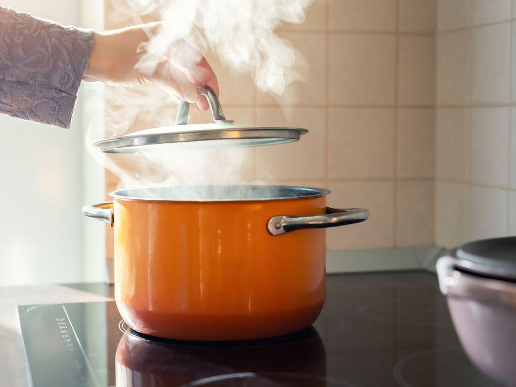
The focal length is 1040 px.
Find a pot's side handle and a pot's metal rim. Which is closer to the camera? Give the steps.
Pot's side handle: at (317, 220), depth ≈ 95.4 cm
Pot's metal rim: at (286, 188), depth ≈ 110.2 cm
Comparison: 95.4 < 110.2
Closer: pot's side handle
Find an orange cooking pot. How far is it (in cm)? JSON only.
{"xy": [220, 259], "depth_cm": 95.9}
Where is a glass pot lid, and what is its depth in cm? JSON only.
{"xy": [200, 133], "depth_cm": 95.4}
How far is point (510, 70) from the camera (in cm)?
126.7
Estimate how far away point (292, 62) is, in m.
1.401
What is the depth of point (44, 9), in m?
1.563
